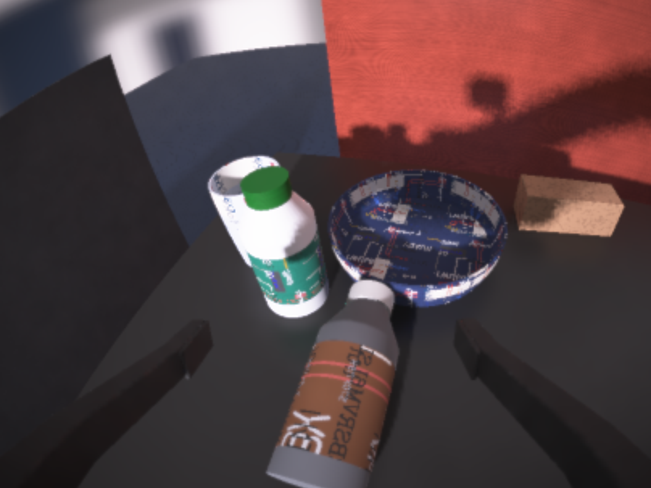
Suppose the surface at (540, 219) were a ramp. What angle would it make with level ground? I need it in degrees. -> Roughly 90 deg.
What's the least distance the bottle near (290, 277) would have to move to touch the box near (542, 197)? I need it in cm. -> Roughly 18.1cm.
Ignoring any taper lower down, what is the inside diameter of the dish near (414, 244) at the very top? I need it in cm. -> Roughly 14.1cm.
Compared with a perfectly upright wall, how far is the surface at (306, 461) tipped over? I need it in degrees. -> Roughly 86 deg.
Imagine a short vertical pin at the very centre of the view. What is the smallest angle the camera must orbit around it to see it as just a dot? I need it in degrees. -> Roughly 47 deg.
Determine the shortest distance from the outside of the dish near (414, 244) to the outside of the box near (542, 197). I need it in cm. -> Roughly 2.8cm.
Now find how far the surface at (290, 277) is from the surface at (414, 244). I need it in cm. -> Roughly 11.8cm.
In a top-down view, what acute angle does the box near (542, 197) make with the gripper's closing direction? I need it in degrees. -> Roughly 12 deg.
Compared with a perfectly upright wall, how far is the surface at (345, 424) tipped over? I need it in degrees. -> Roughly 66 deg.
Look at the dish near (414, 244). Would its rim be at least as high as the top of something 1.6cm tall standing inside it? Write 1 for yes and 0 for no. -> 1
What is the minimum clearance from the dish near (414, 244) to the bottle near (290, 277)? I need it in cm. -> Roughly 1.0cm.
